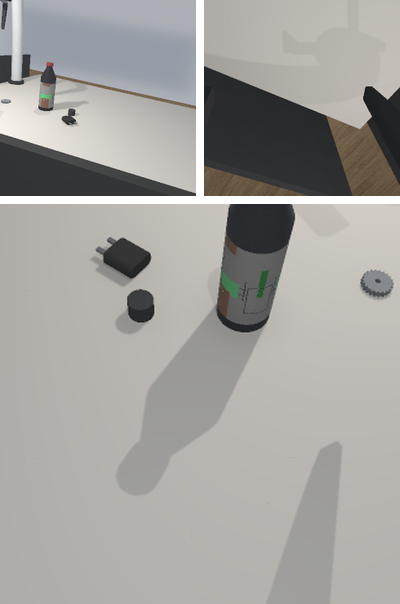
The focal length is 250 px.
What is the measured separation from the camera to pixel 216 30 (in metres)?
0.458

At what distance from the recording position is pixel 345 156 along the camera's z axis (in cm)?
211.4

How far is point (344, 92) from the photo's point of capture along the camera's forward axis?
596 mm

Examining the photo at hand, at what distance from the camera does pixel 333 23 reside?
1.592ft

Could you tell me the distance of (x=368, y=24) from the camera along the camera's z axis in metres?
0.498

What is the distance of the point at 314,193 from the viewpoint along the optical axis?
58.6cm
